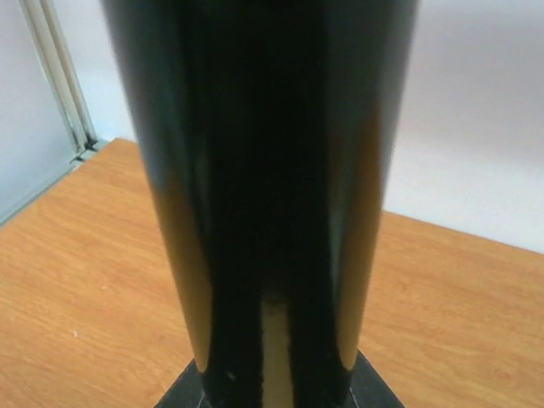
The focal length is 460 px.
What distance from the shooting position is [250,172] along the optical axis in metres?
0.056

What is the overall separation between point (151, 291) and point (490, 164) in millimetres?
394

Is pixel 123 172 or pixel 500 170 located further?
pixel 123 172

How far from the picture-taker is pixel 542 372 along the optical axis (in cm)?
42.3

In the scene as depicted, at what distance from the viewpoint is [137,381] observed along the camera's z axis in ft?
1.407

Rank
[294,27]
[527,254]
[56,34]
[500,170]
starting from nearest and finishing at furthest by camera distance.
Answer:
[294,27], [500,170], [527,254], [56,34]

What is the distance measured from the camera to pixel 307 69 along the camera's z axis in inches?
2.07

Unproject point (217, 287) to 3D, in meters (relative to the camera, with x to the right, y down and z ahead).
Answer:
(-0.008, 0.011, 0.064)

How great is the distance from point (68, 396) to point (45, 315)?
104 millimetres

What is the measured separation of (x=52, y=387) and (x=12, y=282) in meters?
0.155

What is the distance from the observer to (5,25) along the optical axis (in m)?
0.595

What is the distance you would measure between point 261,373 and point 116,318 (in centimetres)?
45.5

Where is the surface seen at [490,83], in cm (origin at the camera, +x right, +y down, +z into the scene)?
(21.2, -11.7, 44.1)

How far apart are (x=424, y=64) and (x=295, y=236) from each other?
449 millimetres

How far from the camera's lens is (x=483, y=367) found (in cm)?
42.8

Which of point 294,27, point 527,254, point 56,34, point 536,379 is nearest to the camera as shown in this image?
point 294,27

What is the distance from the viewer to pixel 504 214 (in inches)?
20.54

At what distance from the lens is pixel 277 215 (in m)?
0.058

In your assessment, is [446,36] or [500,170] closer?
[446,36]

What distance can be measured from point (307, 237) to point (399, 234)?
52.3 cm

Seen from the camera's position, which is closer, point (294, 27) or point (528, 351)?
point (294, 27)

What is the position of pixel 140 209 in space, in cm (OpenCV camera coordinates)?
(-17.3, 0.8, 60.8)

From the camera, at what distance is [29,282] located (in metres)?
0.522
